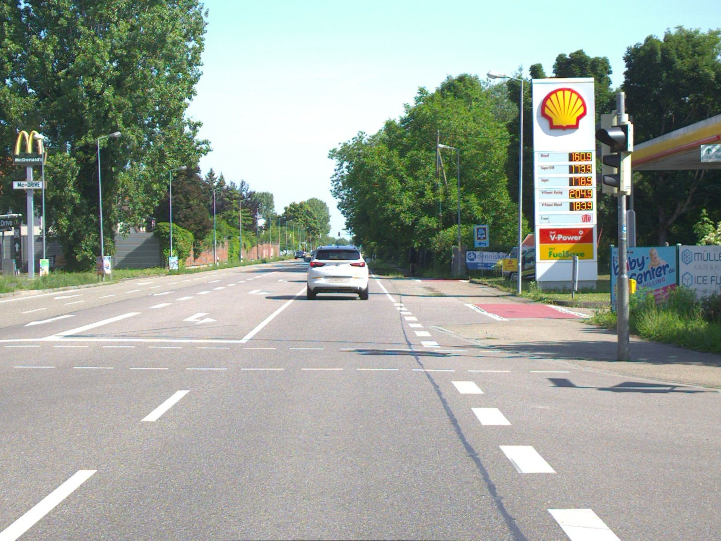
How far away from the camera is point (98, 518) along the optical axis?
8615mm

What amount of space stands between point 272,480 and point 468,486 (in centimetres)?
128

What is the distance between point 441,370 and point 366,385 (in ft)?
8.31

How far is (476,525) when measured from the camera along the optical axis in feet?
27.8

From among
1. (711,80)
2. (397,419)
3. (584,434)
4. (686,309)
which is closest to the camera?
(584,434)

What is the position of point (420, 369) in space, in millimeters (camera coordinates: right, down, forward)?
(756, 1239, 19377)

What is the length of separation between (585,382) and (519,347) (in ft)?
20.5

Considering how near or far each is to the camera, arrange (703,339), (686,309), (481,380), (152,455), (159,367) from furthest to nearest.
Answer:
(686,309) → (703,339) → (159,367) → (481,380) → (152,455)

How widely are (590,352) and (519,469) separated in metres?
12.6

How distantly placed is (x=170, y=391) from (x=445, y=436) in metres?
4.46

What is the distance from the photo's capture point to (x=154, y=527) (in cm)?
841

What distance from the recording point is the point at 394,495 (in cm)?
944

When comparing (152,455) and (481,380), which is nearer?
(152,455)

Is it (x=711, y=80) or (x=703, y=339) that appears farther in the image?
(x=711, y=80)

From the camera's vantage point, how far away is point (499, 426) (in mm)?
13366

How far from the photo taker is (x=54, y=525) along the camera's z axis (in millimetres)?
8439

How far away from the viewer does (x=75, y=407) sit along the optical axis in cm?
1468

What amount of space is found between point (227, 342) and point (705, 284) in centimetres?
1242

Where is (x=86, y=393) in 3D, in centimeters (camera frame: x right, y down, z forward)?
(-284, 127, 1598)

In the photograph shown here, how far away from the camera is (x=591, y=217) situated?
5114 centimetres

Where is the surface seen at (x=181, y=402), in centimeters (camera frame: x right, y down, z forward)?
(-175, 128, 1509)

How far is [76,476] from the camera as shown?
1023 cm

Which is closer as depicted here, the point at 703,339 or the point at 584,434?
the point at 584,434
